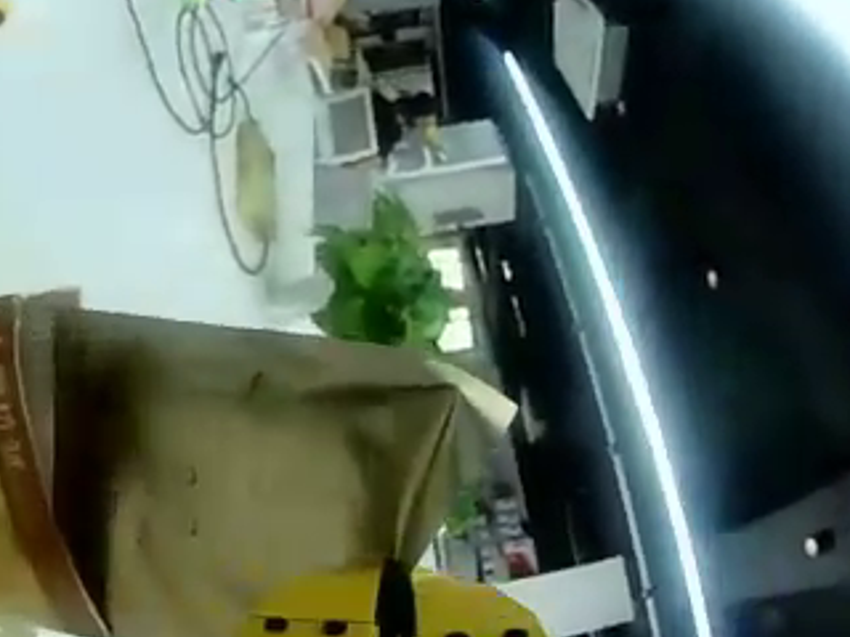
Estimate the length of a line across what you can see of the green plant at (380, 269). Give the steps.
Actual size: about 17.0 cm
Endpoints: (324, 267), (433, 271)
Apparent size = sqrt((433 - 324)^2 + (271 - 267)^2) = 109 px
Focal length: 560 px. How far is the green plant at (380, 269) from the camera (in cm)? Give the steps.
Depth = focal length * actual size / apparent size = 560 * 17.0 / 109 = 87.3 cm
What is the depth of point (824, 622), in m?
2.12
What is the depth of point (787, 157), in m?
2.20
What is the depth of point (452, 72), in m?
5.78
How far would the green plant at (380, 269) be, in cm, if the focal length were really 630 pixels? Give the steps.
Depth = focal length * actual size / apparent size = 630 * 17.0 / 109 = 98.3 cm
